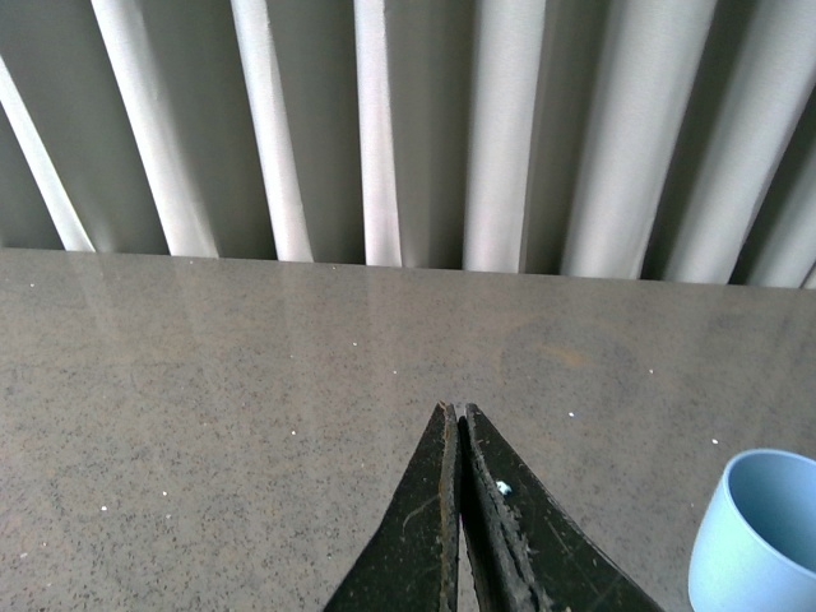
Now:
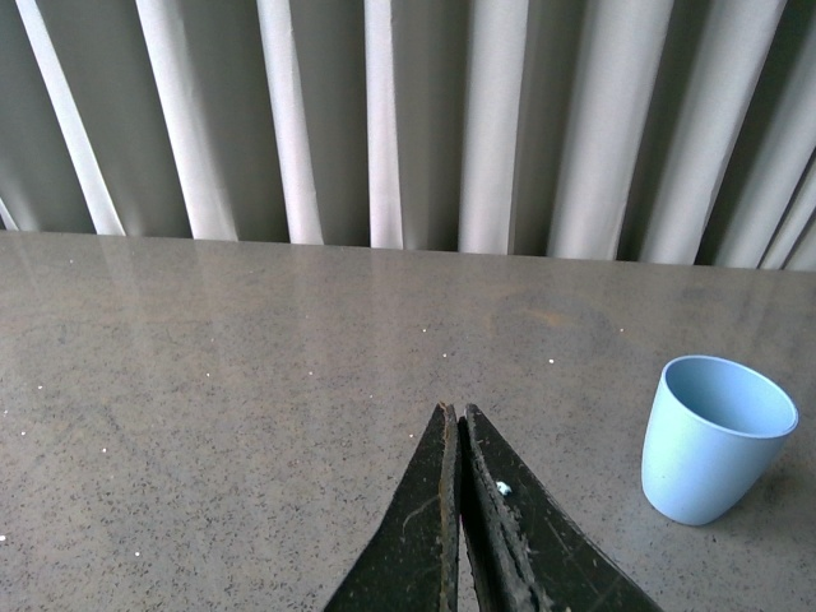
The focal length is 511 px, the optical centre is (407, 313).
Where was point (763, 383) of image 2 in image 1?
out of view
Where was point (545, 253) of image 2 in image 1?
[559, 269]
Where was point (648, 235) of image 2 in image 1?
[676, 250]
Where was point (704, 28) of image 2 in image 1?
[755, 16]
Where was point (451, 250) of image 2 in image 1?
[456, 268]
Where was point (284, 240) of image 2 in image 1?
[270, 256]
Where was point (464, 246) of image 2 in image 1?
[470, 264]
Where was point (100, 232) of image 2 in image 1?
[67, 248]
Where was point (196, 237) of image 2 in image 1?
[174, 254]
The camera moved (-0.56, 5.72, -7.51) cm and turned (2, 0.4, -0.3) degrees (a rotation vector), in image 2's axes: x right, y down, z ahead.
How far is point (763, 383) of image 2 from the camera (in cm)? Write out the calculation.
Match in image 1: out of view, so can't triangulate
Estimated depth ≈ 33.7 cm
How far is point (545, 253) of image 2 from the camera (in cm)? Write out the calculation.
Match in image 1: (559, 269)
Lens distortion: small
With the camera's turn undone = (559, 269) rotated by (-2, -0.4, 0.3) degrees = (555, 288)
Disparity in y = 288 - 253 = 35 px
Pixels from centre = 288 - 313 = -25 px
Depth = (focal length × move down - pixels from centre × move ahead) / disparity = (511 × 5.72 - (-25) × (-7.51)) / 35 = (2922.92 - 187.75) / 35 = 2735.17 / 35 = 78.1 cm
